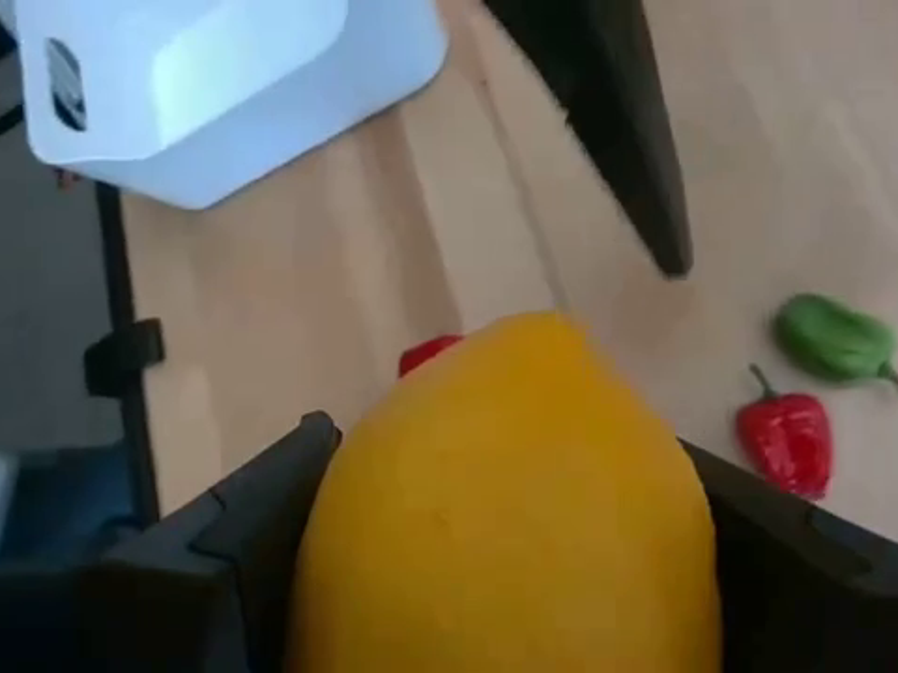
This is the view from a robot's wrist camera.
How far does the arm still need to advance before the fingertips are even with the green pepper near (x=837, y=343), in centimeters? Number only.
9.2
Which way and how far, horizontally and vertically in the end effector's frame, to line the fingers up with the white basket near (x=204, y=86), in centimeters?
15.0 left and 7.1 up
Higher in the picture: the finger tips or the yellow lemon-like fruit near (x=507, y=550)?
the finger tips
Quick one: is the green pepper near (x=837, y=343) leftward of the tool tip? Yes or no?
no
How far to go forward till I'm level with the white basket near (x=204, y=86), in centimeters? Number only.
28.9
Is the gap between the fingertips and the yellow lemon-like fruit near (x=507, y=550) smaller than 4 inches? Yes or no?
yes
